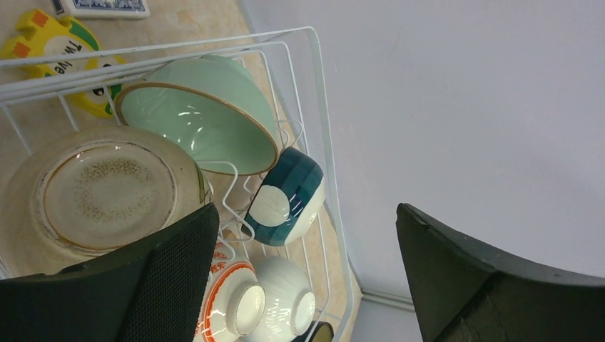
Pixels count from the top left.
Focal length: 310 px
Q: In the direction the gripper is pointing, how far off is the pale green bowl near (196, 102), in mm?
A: Around 117 millimeters.
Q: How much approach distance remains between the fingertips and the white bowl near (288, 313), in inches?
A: Around 0.9 inches.
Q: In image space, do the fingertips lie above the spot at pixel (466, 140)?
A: No.
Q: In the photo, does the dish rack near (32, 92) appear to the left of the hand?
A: Yes.
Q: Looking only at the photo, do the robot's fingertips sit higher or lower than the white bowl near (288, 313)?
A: Higher.
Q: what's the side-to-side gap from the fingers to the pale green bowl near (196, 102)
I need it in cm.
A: Left by 8.8 centimeters.
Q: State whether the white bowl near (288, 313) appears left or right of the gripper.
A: Left.
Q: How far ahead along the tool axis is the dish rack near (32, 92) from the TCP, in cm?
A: Around 8.7 centimeters.
